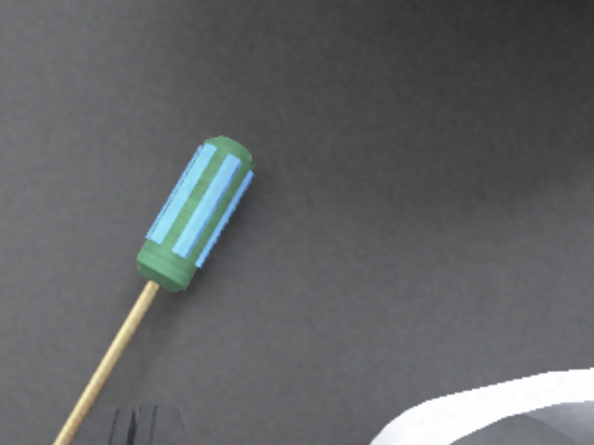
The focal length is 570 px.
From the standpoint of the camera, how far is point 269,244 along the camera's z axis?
0.558 feet

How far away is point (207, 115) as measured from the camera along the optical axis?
0.612 ft

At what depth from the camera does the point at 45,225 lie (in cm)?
18.3

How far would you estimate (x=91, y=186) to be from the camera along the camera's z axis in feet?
0.606

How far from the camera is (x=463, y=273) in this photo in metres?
0.160

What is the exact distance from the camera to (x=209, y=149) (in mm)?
162

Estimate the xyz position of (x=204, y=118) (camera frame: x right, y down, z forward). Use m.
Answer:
(-0.031, -0.034, 0.186)

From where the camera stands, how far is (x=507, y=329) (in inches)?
6.07

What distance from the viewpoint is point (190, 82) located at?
0.192m
